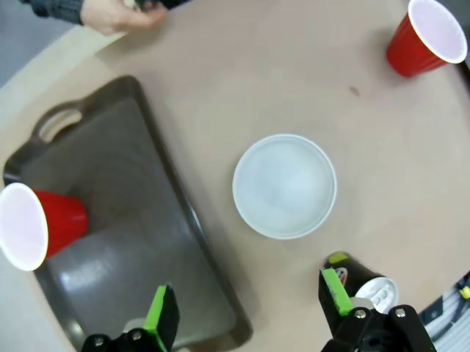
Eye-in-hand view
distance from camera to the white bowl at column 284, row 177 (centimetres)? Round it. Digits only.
32
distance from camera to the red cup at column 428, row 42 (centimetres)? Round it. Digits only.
22
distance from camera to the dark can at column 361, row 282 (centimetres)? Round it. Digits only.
22
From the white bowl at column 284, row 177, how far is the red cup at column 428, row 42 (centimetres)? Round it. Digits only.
25
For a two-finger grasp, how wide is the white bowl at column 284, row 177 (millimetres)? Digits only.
113
